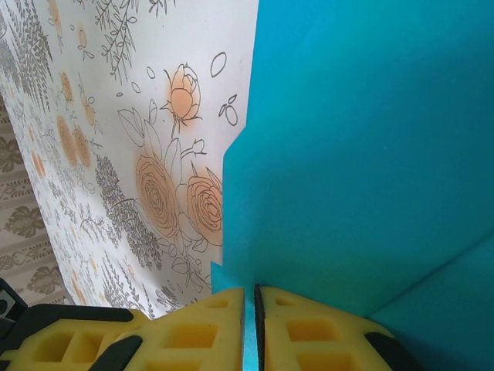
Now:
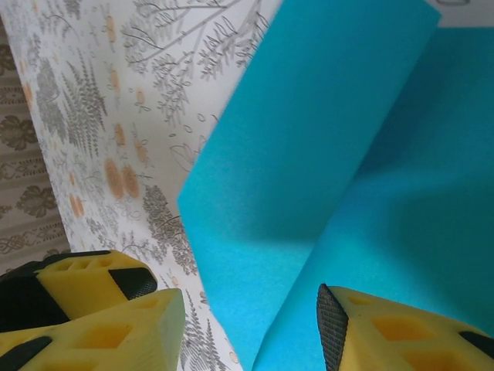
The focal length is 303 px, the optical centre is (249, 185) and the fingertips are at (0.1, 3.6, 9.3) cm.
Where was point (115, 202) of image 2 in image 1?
[70, 168]
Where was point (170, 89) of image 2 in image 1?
[113, 28]
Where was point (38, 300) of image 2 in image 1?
out of view
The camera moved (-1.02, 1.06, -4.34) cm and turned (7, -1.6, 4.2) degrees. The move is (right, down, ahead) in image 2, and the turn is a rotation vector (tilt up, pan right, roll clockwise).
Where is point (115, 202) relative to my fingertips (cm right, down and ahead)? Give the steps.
Same point in image 1: (70, 168)
Lens distortion: small
Without the rotation = (70, 168) rotated by (-7, 1.6, -4.2) degrees = (81, 218)
Parallax in x = 81 - 115 = -34 px
Pixels from centre = 81 - 249 = -168 px
Depth = (focal length × move right - pixels from centre × move ahead) / parallax = (303 × (-1.02) - (-168) × (-4.34)) / (-34) = (-309.06 - 729.12) / (-34) = -1038.18 / (-34) = 30.5 cm
Right of the camera = (x - centre x) × depth / focal length = (115 - 249) × 30.5 / 303 = -13.5 cm
Down from the camera = (y - centre y) × depth / focal length = (202 - 185) × 30.5 / 303 = 1.7 cm
Offset = (right, down, depth) - fingertips = (-13.5, 1.7, 30.5) - (0.1, 3.6, 9.3) = (-13.6, -1.9, 21.2) cm
Between the fingers? no
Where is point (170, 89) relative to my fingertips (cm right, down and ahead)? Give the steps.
Same point in image 1: (113, 28)
Lens distortion: small
Without the rotation = (113, 28) rotated by (-7, 1.6, -4.2) degrees = (121, 83)
Parallax in x = 121 - 170 = -49 px
Pixels from centre = 121 - 249 = -128 px
Depth = (focal length × move right - pixels from centre × move ahead) / parallax = (303 × (-1.02) - (-128) × (-4.34)) / (-49) = (-309.06 - 555.52) / (-49) = -864.58 / (-49) = 17.6 cm
Right of the camera = (x - centre x) × depth / focal length = (170 - 249) × 17.6 / 303 = -4.6 cm
Down from the camera = (y - centre y) × depth / focal length = (89 - 185) × 17.6 / 303 = -5.6 cm
Offset = (right, down, depth) - fingertips = (-4.6, -5.6, 17.6) - (0.1, 3.6, 9.3) = (-4.7, -9.2, 8.3) cm
Between the fingers? no
